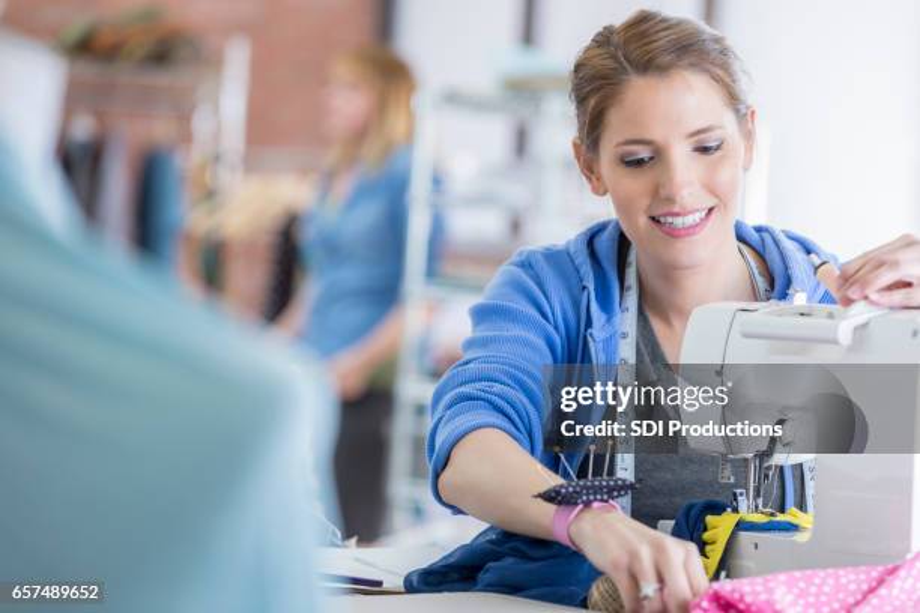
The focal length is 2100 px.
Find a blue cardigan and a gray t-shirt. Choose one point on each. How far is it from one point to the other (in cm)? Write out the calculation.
Blue cardigan: pixel (562, 332), depth ≈ 269.0 cm
Gray t-shirt: pixel (668, 454), depth ≈ 261.9 cm
Offset in the image plane ≈ 19.8 cm
Depth offset = 269.0 − 261.9 = 7.1 cm
Distance = √(offset in the image plane² + depth offset²) = √(19.8² + 7.1²) = 21.0 cm
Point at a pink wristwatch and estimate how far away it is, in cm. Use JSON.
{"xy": [571, 514], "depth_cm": 232.3}
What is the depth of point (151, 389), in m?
1.467
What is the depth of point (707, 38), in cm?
263.6
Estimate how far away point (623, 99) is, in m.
2.632
